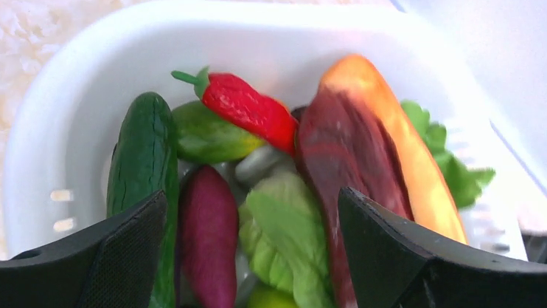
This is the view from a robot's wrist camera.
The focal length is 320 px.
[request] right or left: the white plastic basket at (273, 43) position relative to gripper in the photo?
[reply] right
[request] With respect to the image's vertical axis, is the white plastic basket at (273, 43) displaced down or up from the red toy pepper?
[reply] up
